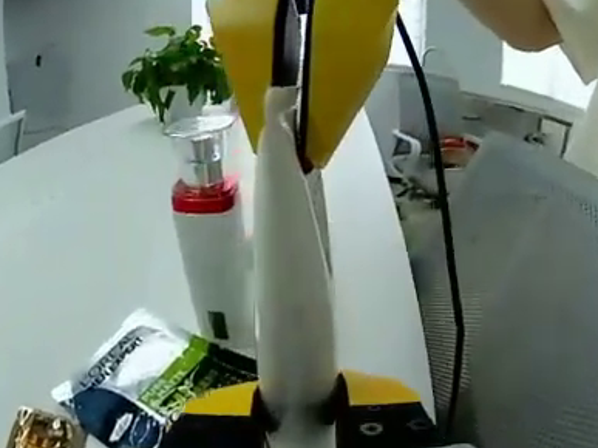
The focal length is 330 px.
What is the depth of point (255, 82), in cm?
6.9
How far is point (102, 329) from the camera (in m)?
0.241
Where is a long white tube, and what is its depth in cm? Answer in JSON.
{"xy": [295, 339], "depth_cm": 7.5}
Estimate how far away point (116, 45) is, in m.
2.168
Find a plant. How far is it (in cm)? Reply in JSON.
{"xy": [186, 64], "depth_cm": 85.3}
